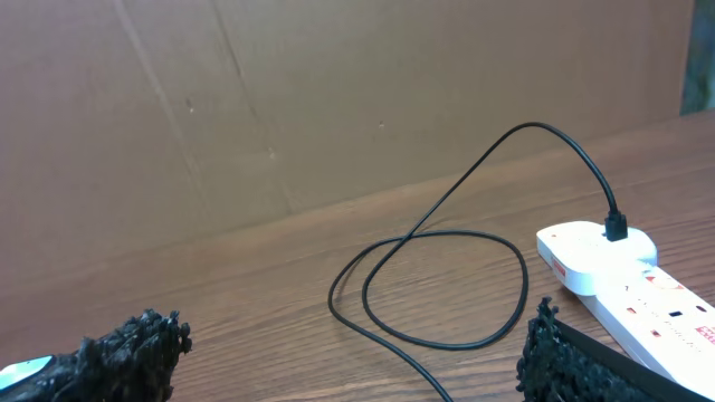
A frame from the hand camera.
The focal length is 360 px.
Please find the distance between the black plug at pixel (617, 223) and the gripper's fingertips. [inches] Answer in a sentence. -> The fingertips are 12.5 in from the black plug at pixel (617, 223).
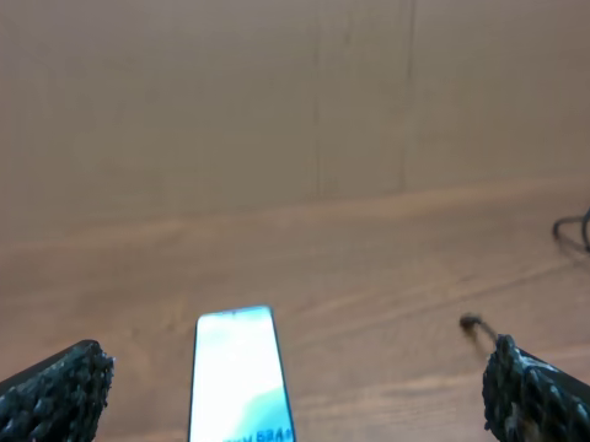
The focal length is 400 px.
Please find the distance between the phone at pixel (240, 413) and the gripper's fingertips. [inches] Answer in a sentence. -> The fingertips are 9.2 in from the phone at pixel (240, 413).
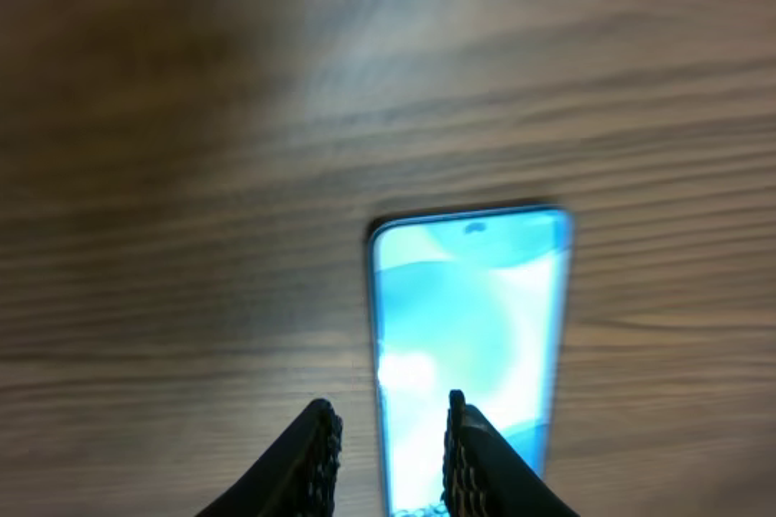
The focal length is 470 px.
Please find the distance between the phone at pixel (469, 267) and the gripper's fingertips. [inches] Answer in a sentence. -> The fingertips are 3.5 in from the phone at pixel (469, 267).
